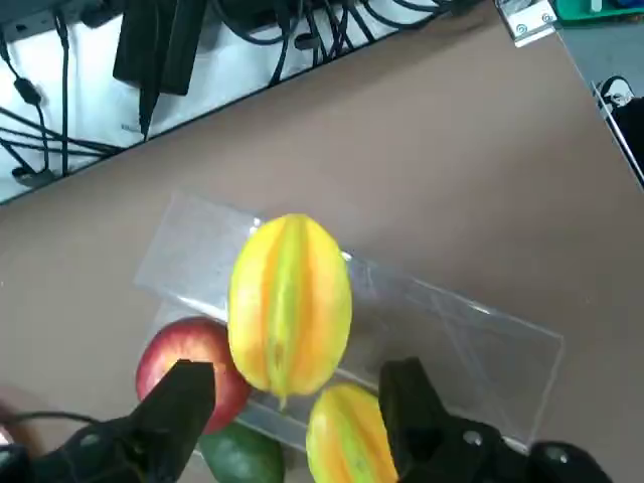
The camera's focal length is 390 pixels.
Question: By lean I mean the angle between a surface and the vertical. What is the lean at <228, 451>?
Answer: About 79 degrees.

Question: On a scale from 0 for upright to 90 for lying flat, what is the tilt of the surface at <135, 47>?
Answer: About 67 degrees.

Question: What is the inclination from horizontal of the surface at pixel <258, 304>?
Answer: About 18 degrees.

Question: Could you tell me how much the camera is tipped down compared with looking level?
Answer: About 83 degrees.

